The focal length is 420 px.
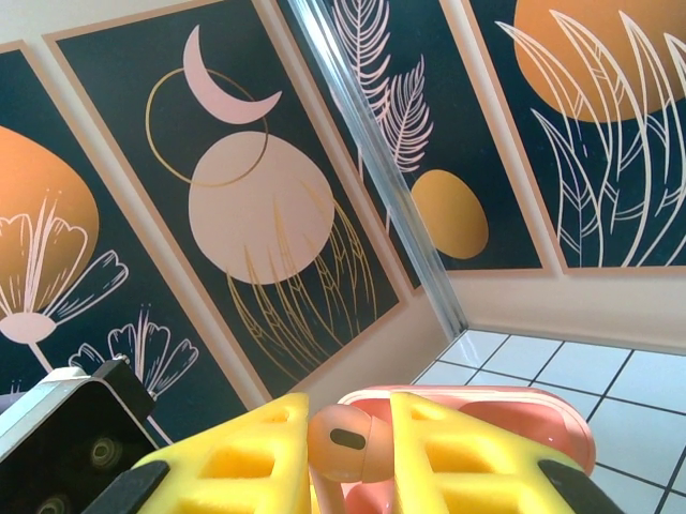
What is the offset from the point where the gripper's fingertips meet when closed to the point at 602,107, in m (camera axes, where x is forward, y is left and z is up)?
(0.401, -0.305, 0.216)

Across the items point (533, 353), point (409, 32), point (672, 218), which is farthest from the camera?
point (533, 353)

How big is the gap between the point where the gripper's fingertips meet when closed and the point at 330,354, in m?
0.679

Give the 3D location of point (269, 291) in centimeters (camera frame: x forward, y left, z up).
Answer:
(70.5, 12.2, -5.0)

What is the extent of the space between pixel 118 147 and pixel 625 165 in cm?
66.7

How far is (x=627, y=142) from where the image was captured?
49.4 cm

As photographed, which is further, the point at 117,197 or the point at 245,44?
the point at 245,44

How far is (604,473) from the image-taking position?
0.448 meters

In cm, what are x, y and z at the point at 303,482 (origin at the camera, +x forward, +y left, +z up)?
(6.3, 0.6, -3.3)

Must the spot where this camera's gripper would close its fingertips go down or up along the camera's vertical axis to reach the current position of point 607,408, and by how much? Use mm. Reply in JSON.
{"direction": "down", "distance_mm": 148}

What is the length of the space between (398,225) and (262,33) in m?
0.419

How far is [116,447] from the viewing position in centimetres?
12.1

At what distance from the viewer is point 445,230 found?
0.805 m

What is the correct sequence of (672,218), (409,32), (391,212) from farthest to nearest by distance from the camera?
(391,212), (409,32), (672,218)

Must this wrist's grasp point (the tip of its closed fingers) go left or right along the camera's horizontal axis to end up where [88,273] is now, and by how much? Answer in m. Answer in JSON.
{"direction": "left", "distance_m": 0.347}

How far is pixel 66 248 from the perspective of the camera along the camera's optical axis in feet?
1.833

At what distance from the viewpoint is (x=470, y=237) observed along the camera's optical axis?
2.510ft

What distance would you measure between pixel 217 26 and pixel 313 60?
0.173 m

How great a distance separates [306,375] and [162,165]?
41.0 cm

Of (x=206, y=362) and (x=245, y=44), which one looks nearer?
(x=206, y=362)

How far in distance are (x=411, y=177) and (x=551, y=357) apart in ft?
1.284

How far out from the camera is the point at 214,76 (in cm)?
66.9

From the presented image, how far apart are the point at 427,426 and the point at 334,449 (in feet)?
0.068

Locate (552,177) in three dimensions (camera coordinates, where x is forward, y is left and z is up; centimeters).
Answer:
(58.6, -29.2, 11.8)

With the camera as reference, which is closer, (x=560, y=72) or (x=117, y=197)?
(x=560, y=72)

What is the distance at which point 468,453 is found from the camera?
71mm

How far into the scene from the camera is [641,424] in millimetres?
478
